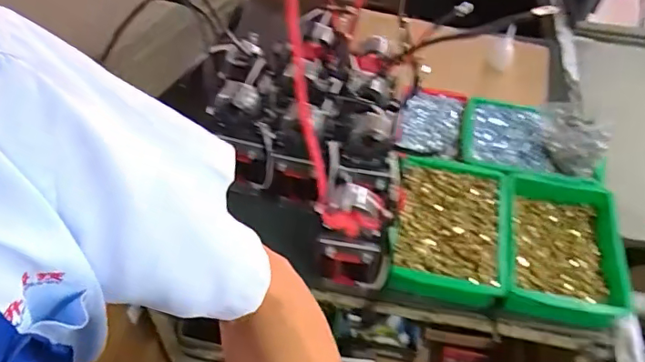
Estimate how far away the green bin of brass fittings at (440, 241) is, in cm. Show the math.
Opposite edges: (449, 160), (449, 304)
Physical size ≈ 23.8 cm
Size in the image = 304 - 160 = 144 px
Focal length ≈ 530 px
Depth = focal length × physical size / size in the image = 530 × 23.8 / 144 = 87.6 cm
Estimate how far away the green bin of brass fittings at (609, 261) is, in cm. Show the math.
Opposite edges: (566, 181), (566, 324)
Physical size ≈ 23.3 cm
Size in the image = 324 - 181 = 143 px
Depth = focal length × physical size / size in the image = 530 × 23.3 / 143 = 86.4 cm
